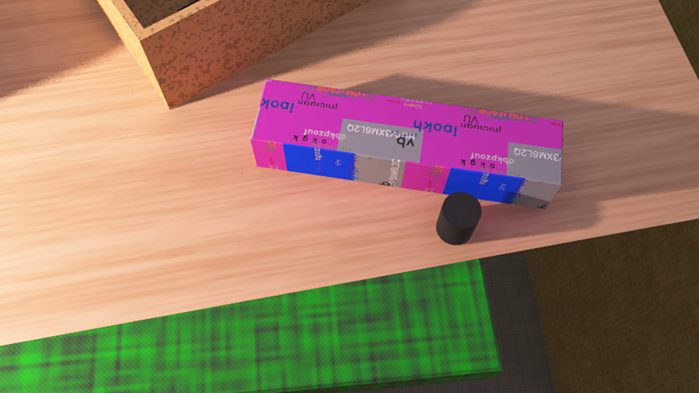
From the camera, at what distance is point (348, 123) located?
1.331ft

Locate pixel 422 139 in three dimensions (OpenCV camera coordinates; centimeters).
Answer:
(4.5, -3.5, 40.1)

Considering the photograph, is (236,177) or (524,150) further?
(236,177)

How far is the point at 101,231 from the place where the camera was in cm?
41.3

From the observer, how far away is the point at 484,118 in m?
0.408

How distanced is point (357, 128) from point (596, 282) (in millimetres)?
731

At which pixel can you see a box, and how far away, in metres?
(409, 143), 0.400 metres

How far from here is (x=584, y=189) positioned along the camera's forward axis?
1.408 ft

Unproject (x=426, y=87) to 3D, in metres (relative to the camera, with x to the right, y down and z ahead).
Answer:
(0.055, -0.077, 0.462)

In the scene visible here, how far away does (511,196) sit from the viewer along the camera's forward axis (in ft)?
1.357

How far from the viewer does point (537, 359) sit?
49.40 inches

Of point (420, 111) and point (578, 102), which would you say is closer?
point (420, 111)

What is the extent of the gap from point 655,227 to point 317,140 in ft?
1.909

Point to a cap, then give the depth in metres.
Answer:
(458, 217), 0.388 metres

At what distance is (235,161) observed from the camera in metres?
0.435

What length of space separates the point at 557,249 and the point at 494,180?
0.820 metres

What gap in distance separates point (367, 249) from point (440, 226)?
0.048m

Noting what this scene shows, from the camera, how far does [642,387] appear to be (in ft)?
2.899
